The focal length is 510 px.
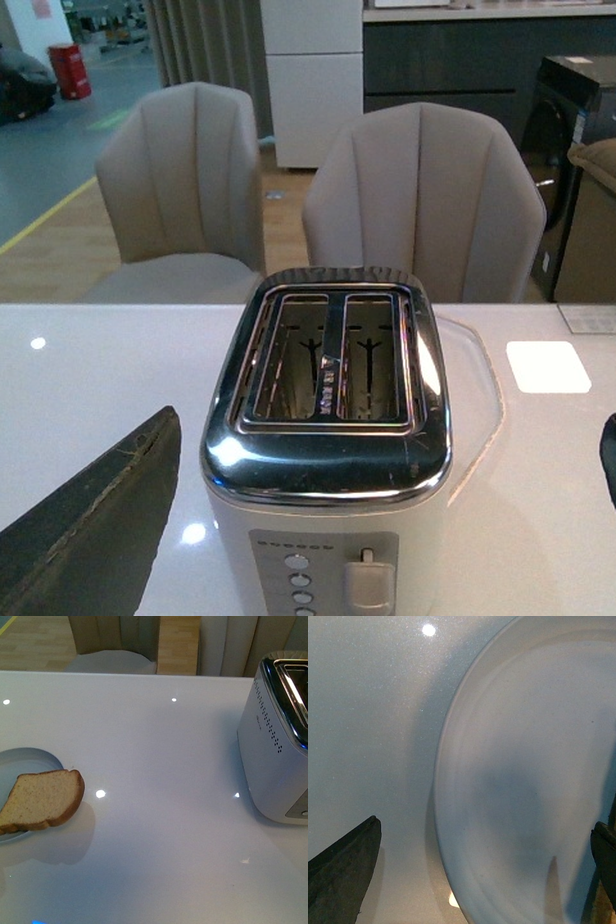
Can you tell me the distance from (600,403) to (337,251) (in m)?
0.626

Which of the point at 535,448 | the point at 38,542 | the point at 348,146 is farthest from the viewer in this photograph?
the point at 348,146

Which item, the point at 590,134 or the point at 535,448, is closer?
the point at 535,448

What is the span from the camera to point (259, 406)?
32.6 centimetres

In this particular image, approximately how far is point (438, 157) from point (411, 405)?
845mm

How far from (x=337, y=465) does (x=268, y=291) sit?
0.626 feet

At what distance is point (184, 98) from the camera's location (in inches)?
53.79

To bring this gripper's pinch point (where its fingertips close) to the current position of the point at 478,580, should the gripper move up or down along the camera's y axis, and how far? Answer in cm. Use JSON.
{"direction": "down", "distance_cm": 20.1}

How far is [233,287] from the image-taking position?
1.310 m

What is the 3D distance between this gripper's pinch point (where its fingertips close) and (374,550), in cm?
21.5

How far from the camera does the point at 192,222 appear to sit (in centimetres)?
148.2

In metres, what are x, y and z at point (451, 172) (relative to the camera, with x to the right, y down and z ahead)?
(0.298, -0.282, 1.047)

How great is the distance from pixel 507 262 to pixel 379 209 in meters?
0.290

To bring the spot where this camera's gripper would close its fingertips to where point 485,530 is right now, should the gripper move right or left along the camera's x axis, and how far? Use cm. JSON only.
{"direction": "right", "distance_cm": 14.3}

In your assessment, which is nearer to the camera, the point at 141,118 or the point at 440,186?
the point at 440,186

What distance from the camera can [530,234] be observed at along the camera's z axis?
39.04 inches

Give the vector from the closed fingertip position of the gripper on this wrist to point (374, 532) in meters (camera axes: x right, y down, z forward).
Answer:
(0.020, 0.098, 0.173)

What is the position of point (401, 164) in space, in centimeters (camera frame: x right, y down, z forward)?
(19.4, -29.7, 105.3)

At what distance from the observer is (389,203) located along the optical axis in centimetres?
107.9

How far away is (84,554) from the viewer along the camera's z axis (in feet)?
0.234

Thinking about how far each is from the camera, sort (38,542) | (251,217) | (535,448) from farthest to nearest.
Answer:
(251,217), (535,448), (38,542)

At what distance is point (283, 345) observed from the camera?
1.272 feet

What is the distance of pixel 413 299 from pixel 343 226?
0.677 m

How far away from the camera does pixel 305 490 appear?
269 millimetres

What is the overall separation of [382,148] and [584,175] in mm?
997

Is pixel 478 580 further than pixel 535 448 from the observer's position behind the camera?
No

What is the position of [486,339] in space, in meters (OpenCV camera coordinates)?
(0.242, 0.042, 0.673)
